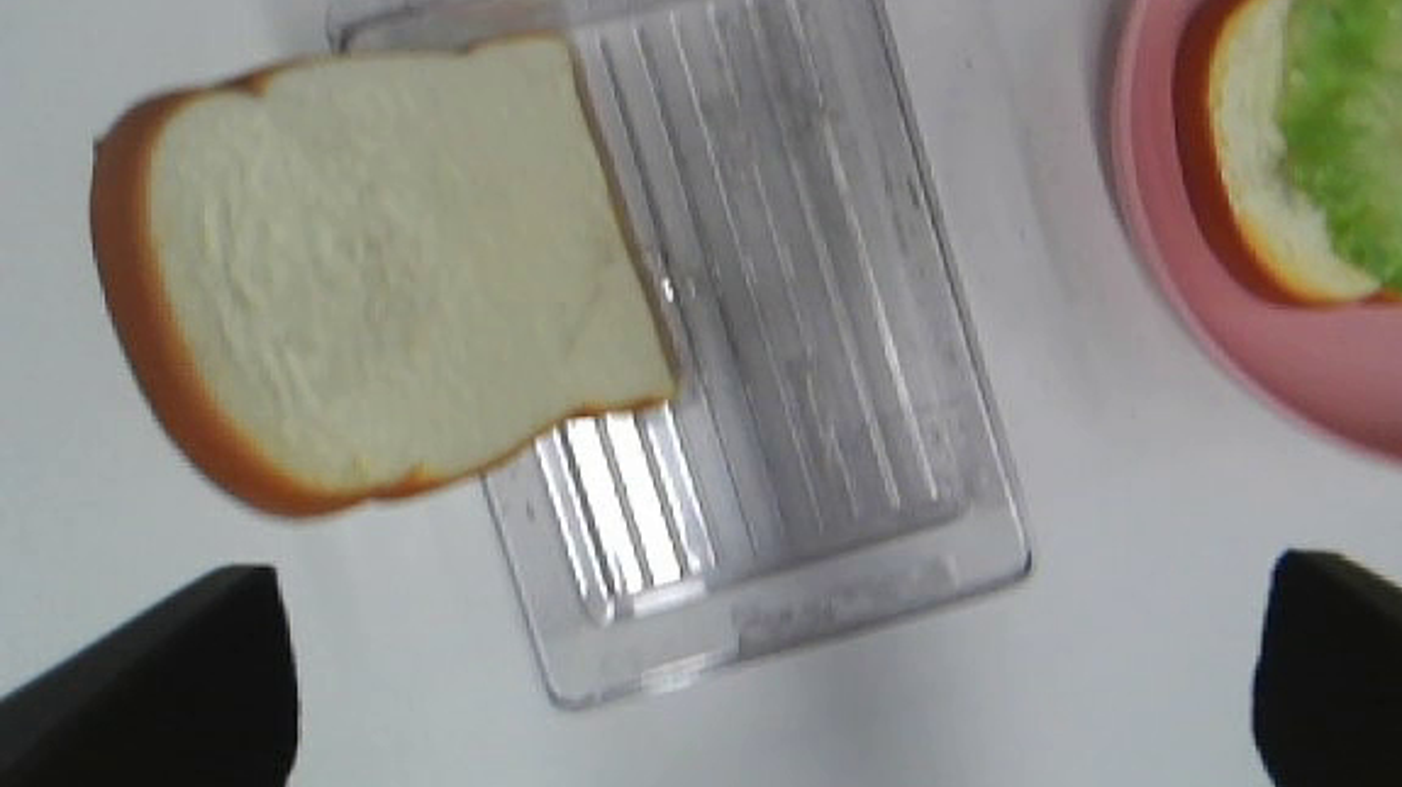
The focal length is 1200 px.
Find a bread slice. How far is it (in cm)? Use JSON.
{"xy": [366, 264], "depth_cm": 26.0}
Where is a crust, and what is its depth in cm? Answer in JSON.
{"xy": [203, 430], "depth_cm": 23.1}
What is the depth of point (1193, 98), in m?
0.337
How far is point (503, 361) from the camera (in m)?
0.285
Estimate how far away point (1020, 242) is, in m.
0.355
